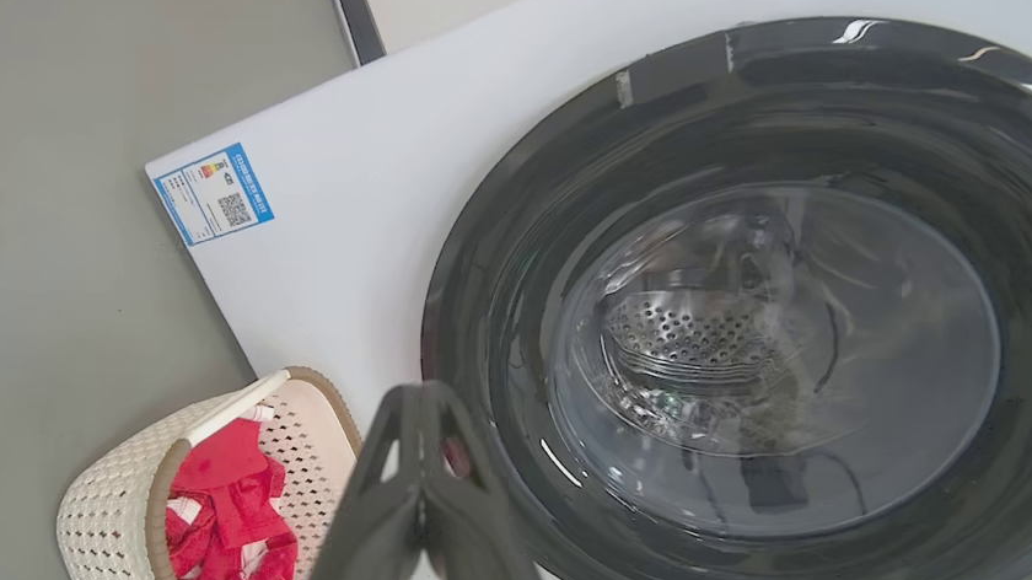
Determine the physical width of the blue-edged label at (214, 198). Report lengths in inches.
2.5 inches.
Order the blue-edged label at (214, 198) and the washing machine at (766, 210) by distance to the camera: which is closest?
The washing machine.
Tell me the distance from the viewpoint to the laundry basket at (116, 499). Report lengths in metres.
0.398 metres.
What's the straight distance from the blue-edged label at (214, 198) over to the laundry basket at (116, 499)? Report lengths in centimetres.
27.0 centimetres.
